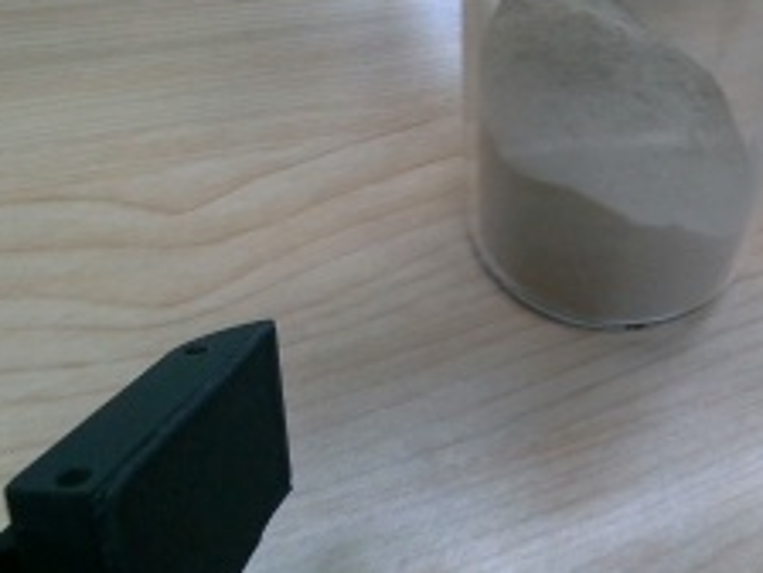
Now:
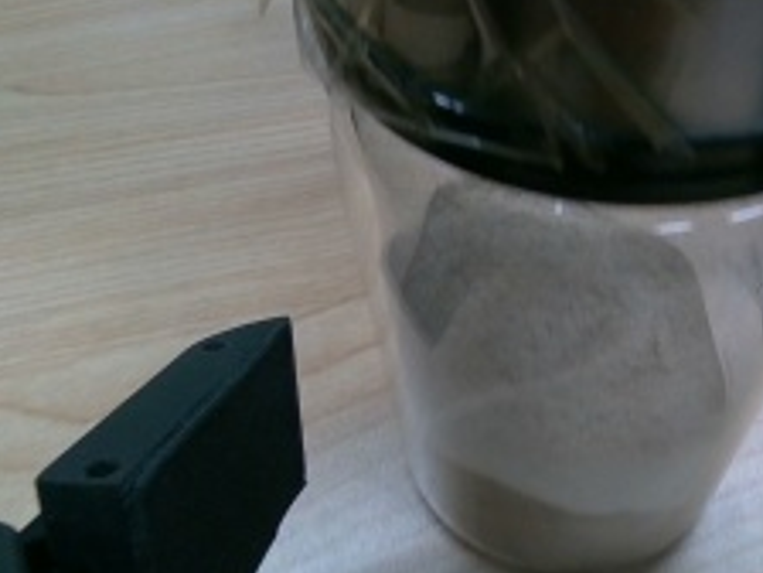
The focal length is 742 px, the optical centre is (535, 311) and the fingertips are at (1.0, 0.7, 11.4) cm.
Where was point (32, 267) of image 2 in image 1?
[117, 96]
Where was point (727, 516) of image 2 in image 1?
[749, 293]
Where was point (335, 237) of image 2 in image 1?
[393, 80]
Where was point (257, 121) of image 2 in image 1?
out of view
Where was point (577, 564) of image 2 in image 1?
[623, 313]
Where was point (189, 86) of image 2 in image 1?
out of view
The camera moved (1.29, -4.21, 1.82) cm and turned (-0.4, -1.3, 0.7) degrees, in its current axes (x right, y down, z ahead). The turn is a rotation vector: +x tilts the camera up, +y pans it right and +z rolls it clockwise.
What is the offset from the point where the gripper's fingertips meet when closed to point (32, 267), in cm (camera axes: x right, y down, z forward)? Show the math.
Same point in image 1: (117, 96)
Lens distortion: small
Without the rotation = (117, 96) rotated by (0.4, 1.3, -0.7) degrees = (136, 98)
Disparity in y = 98 − 267 = -169 px
Pixels from centre = 98 − 311 = -213 px
Depth = (focal length × move down − pixels from centre × move ahead) ÷ disparity = (742 × (-4.21) − (-213) × 1.82) ÷ (-169) = (-3123.82 − (-387.66)) ÷ (-169) = -2736.16 ÷ (-169) = 16.2 cm
Right of the camera = (x − centre x) × depth ÷ focal length = (32 − 535) × 16.2 ÷ 742 = -11.0 cm
Down from the camera = (y − centre y) × depth ÷ focal length = (267 − 311) × 16.2 ÷ 742 = -1.0 cm
From the fingertips = (right, down, depth) − fingertips = (-11.0, -1.0, 16.2) − (1.0, 0.7, 11.4) = (-12.0, -1.7, 4.8) cm
If I closed now, would that point be between the fingertips? no
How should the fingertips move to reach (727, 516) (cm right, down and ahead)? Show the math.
Same point in image 1: (749, 293)
Lens distortion: small
Without the rotation = (749, 293) rotated by (0.4, 1.3, -0.7) degrees = (767, 285)
Disparity in y = 285 − 516 = -231 px
Pixels from centre = 285 − 311 = -26 px
Depth = (focal length × move down − pixels from centre × move ahead) ÷ disparity = (742 × (-4.21) − (-26) × 1.82) ÷ (-231) = (-3123.82 − (-47.32)) ÷ (-231) = -3076.5 ÷ (-231) = 13.3 cm
Right of the camera = (x − centre x) × depth ÷ focal length = (727 − 535) × 13.3 ÷ 742 = 3.4 cm
Down from the camera = (y − centre y) × depth ÷ focal length = (516 − 311) × 13.3 ÷ 742 = 3.7 cm
From the fingertips = (right, down, depth) − fingertips = (3.4, 3.7, 13.3) − (1.0, 0.7, 11.4) = (2.4, 3.0, 1.9) cm
If I closed now, would that point be between the fingertips? no
